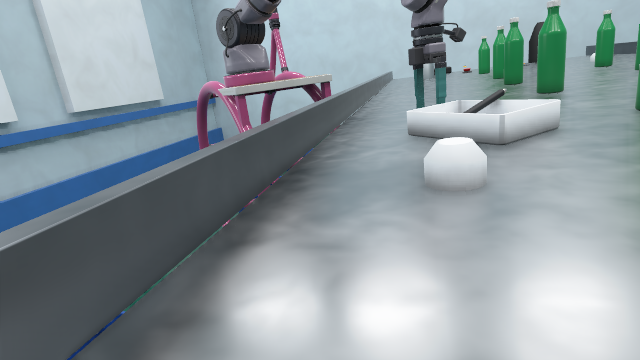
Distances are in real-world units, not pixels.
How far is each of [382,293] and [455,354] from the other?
0.215 ft

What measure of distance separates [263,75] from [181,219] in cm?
100.7

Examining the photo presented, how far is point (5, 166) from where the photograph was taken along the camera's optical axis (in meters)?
3.291

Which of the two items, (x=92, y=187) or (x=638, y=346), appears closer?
(x=638, y=346)

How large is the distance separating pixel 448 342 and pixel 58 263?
0.227 m

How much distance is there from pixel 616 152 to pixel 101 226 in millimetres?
577

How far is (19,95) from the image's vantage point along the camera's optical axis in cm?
344.0

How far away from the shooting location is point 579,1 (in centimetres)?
498.1

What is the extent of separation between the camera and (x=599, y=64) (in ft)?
5.964

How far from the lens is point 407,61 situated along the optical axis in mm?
5710

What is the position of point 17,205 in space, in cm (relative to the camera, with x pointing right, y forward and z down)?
(-269.6, 328.6, 22.7)

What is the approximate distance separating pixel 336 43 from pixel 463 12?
1.910 metres

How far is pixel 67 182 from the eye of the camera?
12.348ft

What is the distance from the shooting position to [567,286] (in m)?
0.227

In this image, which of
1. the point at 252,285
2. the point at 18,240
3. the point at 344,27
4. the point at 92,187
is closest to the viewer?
the point at 18,240

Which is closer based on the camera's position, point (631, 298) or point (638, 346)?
point (638, 346)

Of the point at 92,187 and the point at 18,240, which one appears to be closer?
the point at 18,240

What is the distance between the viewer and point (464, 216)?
0.345 metres

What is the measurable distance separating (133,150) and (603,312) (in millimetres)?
5272

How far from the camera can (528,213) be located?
0.334m

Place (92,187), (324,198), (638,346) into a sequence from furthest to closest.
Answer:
(92,187) > (324,198) > (638,346)

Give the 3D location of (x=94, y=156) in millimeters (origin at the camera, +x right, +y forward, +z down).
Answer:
(-2569, 4200, -268)

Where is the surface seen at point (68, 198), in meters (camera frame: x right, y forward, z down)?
(-2.569, 3.765, 0.189)
